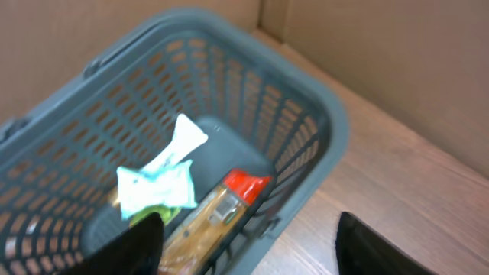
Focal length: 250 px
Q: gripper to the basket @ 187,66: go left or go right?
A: left
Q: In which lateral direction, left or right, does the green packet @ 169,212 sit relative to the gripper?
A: left
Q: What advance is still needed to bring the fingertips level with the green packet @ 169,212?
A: 26.6cm
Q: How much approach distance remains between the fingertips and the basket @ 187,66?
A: 33.9cm
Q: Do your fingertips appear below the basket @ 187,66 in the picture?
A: yes
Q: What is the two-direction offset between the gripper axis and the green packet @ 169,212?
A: 13.6cm left, then 24.0cm down
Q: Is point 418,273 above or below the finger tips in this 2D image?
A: below
